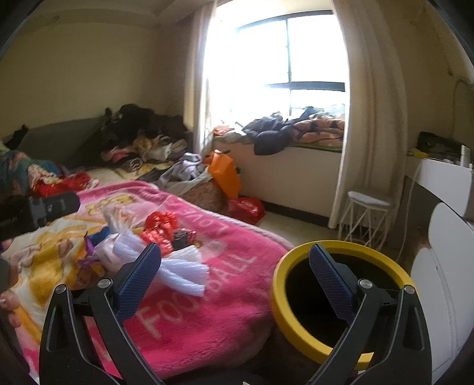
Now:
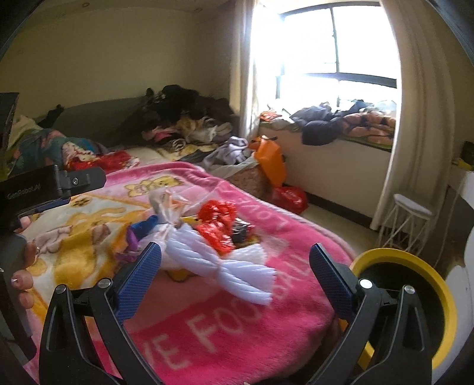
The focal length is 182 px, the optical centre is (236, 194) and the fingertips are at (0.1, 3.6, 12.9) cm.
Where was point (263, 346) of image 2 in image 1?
[201, 332]
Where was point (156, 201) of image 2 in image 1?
[108, 215]
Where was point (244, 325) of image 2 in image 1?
[184, 314]
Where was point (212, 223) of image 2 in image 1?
[153, 230]
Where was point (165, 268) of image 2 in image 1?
[117, 270]
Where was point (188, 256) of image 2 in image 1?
[130, 255]
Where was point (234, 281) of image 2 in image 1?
[170, 275]
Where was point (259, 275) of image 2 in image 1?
[193, 271]
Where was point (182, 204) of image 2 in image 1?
[130, 217]
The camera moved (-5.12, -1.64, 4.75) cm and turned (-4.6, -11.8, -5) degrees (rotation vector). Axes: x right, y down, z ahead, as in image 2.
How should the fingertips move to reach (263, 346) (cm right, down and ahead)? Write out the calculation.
Match in image 1: (201, 332)
Lens distortion: too large to triangulate
Estimated depth ≈ 15.5 cm
Right of the camera ≈ 3.2 cm
Down from the camera ≈ 17.7 cm
From the fingertips = (right, down, depth) - fingertips = (3.2, 17.7, 15.5) - (0.1, 3.6, 12.9) = (3.1, 14.1, 2.6) cm
Between the fingers? no
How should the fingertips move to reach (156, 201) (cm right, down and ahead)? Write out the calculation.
Match in image 1: (108, 215)
Lens distortion: too large to triangulate
Estimated depth ≈ 31.3 cm
Right of the camera ≈ -14.7 cm
Down from the camera ≈ 1.3 cm
From the fingertips = (right, down, depth) - fingertips = (-14.7, 1.3, 31.3) - (0.1, 3.6, 12.9) = (-14.8, -2.3, 18.4) cm
Between the fingers? no
